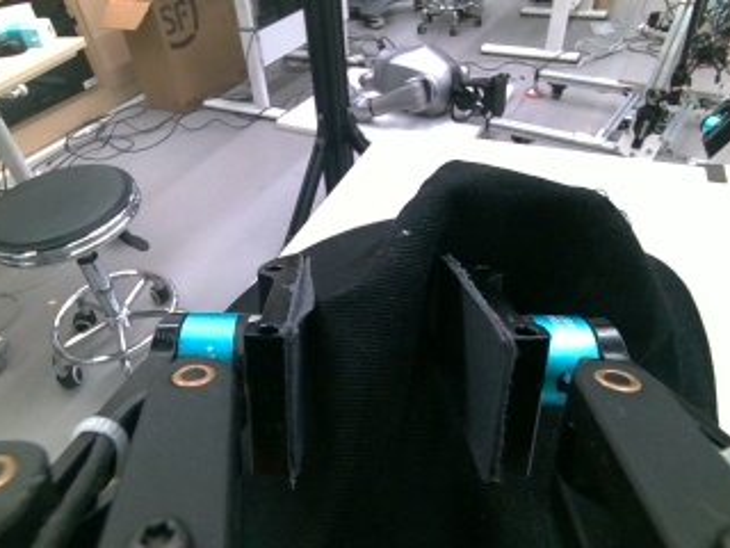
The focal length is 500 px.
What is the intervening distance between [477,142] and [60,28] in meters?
2.16

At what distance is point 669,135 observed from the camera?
1.66 metres

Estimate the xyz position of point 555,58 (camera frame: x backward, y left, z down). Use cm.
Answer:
(-254.2, -94.7, -108.1)

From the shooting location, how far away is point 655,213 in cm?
60.9

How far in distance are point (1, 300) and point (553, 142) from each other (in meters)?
1.99

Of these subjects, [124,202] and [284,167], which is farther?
[284,167]

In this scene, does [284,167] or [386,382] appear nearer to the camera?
[386,382]

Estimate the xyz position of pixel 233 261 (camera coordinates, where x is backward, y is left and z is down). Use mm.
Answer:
(-1491, 404, -39)

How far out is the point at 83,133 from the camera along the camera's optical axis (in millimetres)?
2275

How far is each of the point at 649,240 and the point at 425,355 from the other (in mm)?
552

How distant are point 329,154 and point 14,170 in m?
1.03

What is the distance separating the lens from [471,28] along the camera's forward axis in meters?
3.01

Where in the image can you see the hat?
(528,229)

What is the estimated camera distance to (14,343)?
1282 millimetres

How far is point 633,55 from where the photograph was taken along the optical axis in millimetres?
2552

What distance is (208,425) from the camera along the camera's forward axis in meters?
0.06

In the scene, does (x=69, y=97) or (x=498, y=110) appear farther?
(x=69, y=97)

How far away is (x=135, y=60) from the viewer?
2.26 meters
